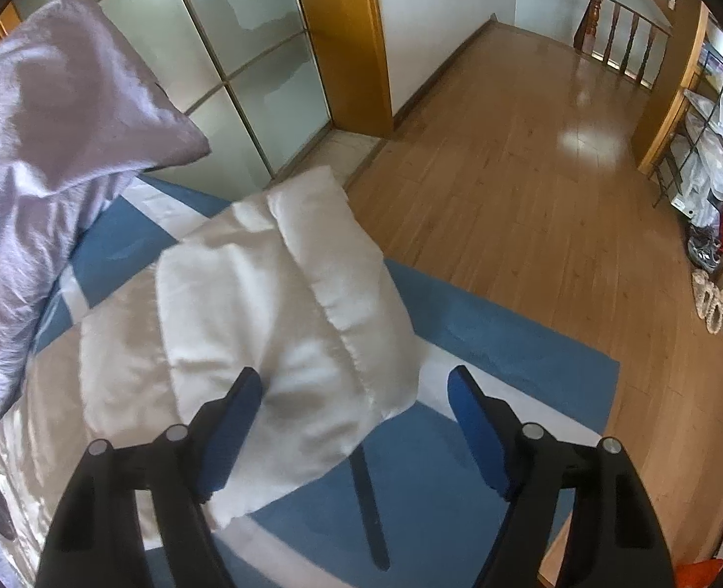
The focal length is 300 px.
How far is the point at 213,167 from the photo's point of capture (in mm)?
848

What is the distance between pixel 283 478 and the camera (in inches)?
3.80

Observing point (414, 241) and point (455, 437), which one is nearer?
point (455, 437)

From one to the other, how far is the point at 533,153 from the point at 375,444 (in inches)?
56.45

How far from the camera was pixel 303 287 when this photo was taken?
117mm

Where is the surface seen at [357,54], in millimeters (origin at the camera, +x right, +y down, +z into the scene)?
(-10, -917, 890)

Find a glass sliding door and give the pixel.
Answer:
[239, 73]

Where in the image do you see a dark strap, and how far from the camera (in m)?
(369, 506), 0.118 m

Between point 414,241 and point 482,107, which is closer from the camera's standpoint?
point 414,241

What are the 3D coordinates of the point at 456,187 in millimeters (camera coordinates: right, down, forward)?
(357, -397, 1040)

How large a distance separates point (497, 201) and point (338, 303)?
1.078m

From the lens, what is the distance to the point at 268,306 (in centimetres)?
11.6

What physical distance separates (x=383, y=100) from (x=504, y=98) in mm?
853

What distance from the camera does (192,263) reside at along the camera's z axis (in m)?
0.137

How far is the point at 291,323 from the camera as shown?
11.1 centimetres

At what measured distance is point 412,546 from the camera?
0.106m

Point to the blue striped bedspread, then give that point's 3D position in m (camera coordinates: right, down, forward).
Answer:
(504, 348), at (0.071, 0.027, 0.136)

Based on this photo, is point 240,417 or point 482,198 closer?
point 240,417

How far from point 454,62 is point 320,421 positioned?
7.501ft

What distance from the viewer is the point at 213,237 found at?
138 mm
